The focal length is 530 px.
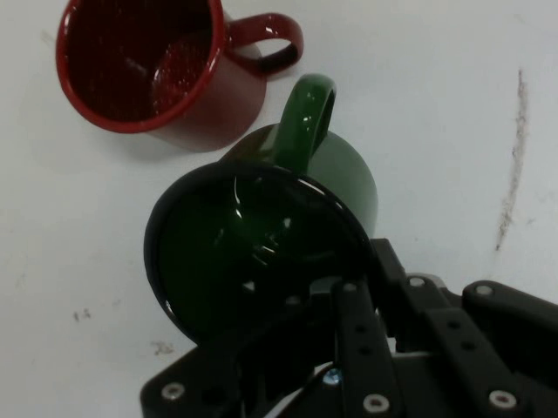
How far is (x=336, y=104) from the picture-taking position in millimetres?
339

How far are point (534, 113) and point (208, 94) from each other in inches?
7.28

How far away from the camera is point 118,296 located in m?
0.376

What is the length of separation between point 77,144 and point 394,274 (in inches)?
12.00

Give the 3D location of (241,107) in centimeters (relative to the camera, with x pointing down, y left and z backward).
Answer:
(-6.2, 2.3, -32.4)

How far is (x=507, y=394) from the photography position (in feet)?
0.310

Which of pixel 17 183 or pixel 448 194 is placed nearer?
pixel 448 194

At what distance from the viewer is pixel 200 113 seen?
0.283 meters

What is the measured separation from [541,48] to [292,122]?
19.9cm

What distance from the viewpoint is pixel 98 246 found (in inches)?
15.10

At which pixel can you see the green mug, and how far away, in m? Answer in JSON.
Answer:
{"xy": [261, 244], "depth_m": 0.234}

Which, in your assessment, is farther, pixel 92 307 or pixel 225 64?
pixel 92 307

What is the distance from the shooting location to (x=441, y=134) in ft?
1.046

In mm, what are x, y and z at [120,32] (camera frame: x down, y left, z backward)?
(-109, 98, -329)

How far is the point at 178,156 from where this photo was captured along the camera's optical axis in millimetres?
370

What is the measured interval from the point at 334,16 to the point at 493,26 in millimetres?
96

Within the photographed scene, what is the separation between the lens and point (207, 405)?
0.105 metres

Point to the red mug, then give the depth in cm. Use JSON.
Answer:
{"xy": [161, 75], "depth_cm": 37.3}

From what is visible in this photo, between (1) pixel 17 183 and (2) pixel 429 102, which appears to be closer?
(2) pixel 429 102
